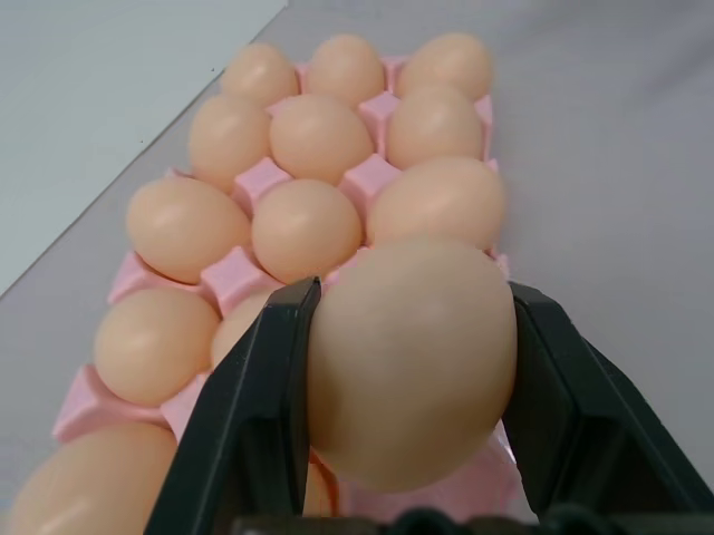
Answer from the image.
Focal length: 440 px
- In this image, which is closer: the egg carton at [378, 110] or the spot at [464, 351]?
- The spot at [464, 351].
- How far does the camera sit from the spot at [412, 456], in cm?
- 7.4cm.
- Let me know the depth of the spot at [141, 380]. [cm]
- 12.0cm.
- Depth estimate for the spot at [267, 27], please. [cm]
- 30.8cm.
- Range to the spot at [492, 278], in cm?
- 8.0cm.
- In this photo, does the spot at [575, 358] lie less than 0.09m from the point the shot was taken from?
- Yes.
